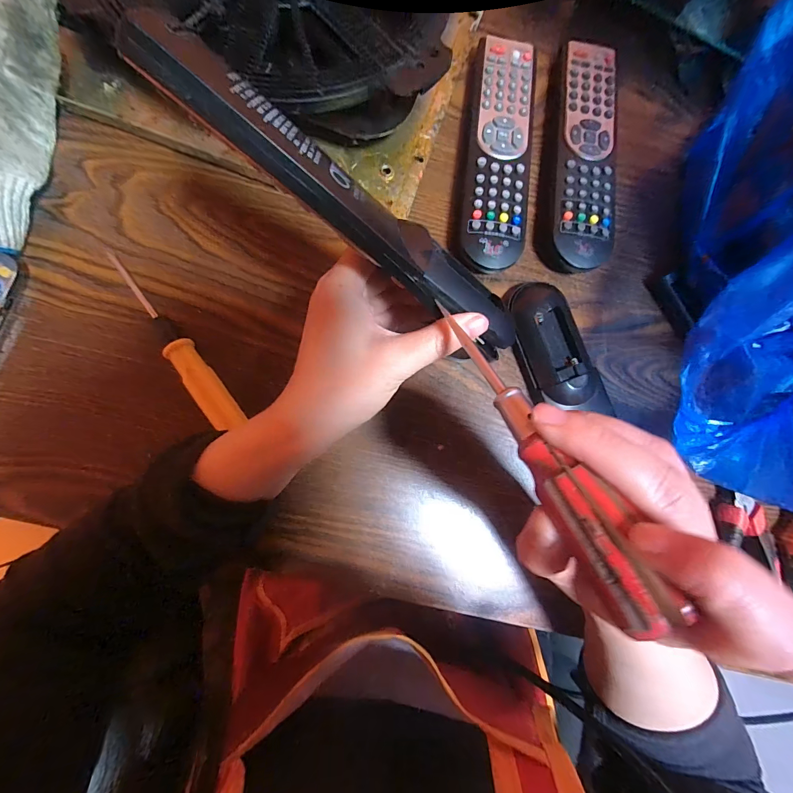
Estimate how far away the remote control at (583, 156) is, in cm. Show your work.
Opposite edges: (591, 43), (581, 272)
Actual span across the view: about 18.3 cm
Span in pixels = sqrt((591 - 581)^2 + (272 - 43)^2) = 229 px
Focal length: about 360 px
Depth = focal length * actual span / span in pixels = 360 * 18.3 / 229 = 28.8 cm
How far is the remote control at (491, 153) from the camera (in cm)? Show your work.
Opposite edges: (503, 37), (488, 274)
Actual span across the view: about 18.6 cm
Span in pixels = sqrt((503 - 488)^2 + (274 - 37)^2) = 237 px
Depth = focal length * actual span / span in pixels = 360 * 18.6 / 237 = 28.3 cm
